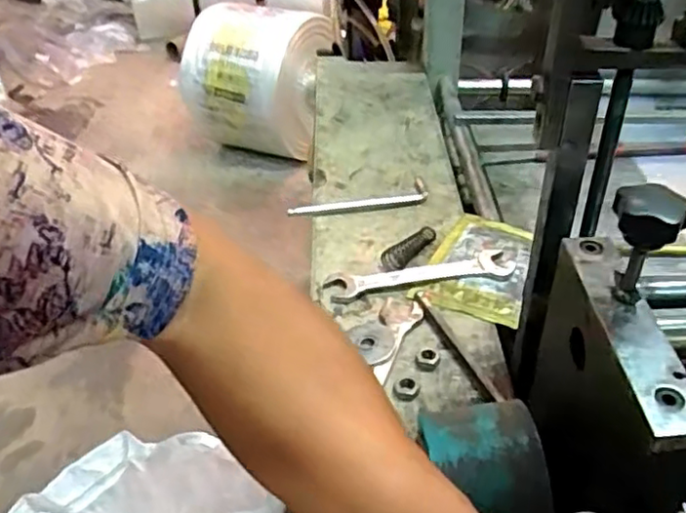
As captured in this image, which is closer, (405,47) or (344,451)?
(344,451)

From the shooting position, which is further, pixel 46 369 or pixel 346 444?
pixel 46 369

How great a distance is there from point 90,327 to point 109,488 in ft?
1.483

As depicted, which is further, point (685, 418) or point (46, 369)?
point (46, 369)

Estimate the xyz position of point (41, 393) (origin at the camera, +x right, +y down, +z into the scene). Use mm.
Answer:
(-747, 347, 1743)

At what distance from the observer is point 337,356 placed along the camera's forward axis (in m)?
0.304

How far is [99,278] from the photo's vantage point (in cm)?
28.7

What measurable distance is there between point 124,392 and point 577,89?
1579 millimetres

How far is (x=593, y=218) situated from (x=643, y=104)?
0.746 m

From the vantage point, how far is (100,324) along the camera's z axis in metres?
0.298

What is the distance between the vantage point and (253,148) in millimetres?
2621

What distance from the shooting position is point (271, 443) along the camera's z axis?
0.979 ft

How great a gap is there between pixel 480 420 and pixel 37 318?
24.1 centimetres

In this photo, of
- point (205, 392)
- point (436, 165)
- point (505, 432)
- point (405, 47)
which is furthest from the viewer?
point (405, 47)

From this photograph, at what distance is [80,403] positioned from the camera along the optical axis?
1720mm

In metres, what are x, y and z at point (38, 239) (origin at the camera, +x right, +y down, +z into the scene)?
(-0.114, -0.006, 0.266)

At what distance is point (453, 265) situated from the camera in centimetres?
61.9

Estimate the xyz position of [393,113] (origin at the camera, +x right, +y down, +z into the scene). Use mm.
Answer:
(72, -194, 899)

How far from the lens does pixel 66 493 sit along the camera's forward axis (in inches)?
25.56

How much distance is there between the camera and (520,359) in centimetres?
50.4

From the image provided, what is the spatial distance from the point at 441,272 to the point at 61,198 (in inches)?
15.78

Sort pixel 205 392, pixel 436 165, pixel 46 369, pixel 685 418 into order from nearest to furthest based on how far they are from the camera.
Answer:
pixel 685 418 < pixel 205 392 < pixel 436 165 < pixel 46 369

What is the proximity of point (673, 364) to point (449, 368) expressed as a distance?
0.246m
